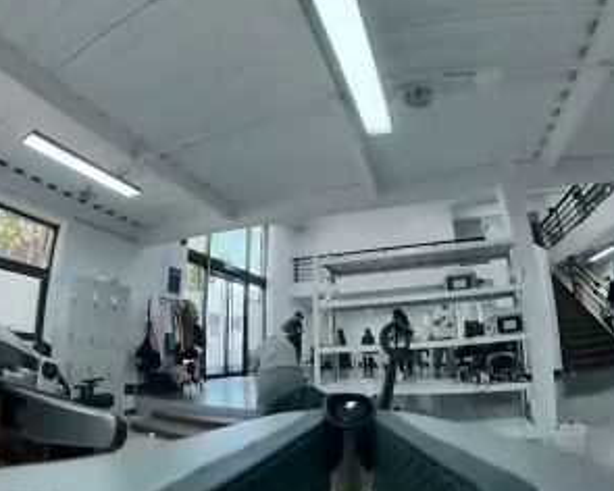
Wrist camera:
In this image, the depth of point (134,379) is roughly 4.22 m.
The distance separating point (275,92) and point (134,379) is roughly 4.34 m.
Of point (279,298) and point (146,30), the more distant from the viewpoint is point (279,298).
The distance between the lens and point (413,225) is 4.99 m.
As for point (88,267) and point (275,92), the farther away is point (88,267).
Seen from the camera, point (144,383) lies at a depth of 4.34 m.
